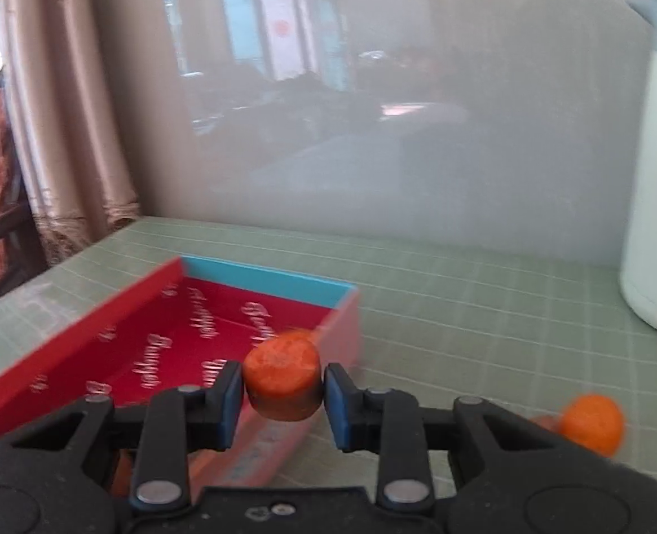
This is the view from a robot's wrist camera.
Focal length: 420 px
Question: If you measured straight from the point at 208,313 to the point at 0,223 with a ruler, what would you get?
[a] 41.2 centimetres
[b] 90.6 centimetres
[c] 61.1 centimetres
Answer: c

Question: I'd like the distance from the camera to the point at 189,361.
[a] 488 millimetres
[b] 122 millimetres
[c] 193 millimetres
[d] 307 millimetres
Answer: d

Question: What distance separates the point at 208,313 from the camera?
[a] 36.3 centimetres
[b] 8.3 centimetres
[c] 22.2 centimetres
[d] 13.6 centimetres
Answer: a

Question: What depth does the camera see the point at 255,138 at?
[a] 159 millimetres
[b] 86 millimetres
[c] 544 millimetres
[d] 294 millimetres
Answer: c

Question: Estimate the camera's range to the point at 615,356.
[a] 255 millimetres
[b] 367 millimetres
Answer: a

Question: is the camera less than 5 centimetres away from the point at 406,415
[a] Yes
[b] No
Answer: b

